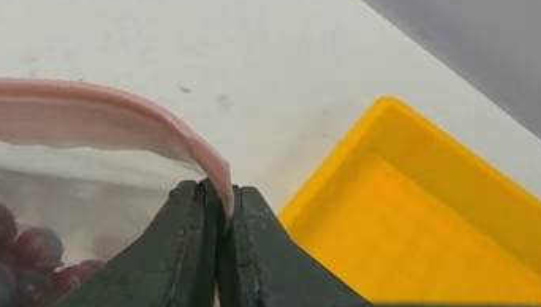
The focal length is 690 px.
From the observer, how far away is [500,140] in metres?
0.735

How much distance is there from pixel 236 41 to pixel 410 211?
0.238 meters

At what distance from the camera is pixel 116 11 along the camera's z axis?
2.189 feet

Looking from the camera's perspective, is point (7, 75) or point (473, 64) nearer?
point (7, 75)

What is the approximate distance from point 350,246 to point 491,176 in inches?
5.50

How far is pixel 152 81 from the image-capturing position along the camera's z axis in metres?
0.628

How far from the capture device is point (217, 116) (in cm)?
62.9

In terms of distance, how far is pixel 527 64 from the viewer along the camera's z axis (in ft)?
2.514

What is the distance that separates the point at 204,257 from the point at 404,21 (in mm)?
773

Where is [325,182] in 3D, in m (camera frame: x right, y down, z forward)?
(0.042, 0.022, 0.546)

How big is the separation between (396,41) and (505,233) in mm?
255

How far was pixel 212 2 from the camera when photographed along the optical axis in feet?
2.363

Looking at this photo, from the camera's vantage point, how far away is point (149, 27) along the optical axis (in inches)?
26.30

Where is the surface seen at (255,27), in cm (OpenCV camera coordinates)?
(-1.7, -13.3, 71.8)

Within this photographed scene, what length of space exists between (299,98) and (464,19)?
0.795 feet

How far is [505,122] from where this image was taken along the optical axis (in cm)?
75.5

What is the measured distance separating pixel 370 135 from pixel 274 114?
0.096 meters

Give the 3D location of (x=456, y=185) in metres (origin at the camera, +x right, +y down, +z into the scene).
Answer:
(0.166, 0.028, 0.633)

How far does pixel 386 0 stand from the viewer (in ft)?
2.733
